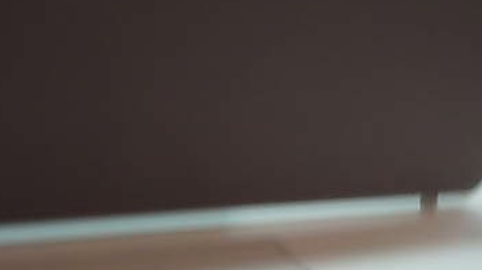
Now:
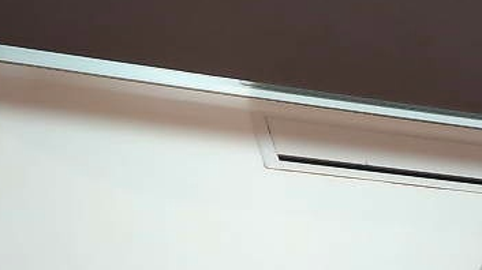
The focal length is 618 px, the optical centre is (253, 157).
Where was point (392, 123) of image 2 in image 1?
[79, 247]
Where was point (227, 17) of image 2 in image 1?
out of view
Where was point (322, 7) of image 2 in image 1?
out of view
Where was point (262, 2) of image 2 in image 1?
out of view
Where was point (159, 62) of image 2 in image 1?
out of view
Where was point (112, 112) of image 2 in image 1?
out of view
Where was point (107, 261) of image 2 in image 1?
out of view
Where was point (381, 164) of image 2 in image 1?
out of view
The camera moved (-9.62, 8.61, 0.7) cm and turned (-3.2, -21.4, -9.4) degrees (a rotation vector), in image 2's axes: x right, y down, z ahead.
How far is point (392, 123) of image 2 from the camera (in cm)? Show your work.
Match in image 1: (79, 247)
Lens distortion: small
Without the rotation = (79, 247) rotated by (3.2, 21.4, 9.4) degrees = (305, 199)
Disparity in x = 305 - 392 = -87 px
Pixels from centre = 305 - 253 = 52 px
Depth = (focal length · move right - pixels from centre · move ahead) / disparity = (618 · (-9.62) - 52 · 0.7) / (-87) = (-5945.16 - 36.4) / (-87) = -5981.56 / (-87) = 68.8 cm
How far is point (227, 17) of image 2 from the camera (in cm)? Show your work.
Match in image 1: out of view, so can't triangulate
Depth ≈ 63.0 cm
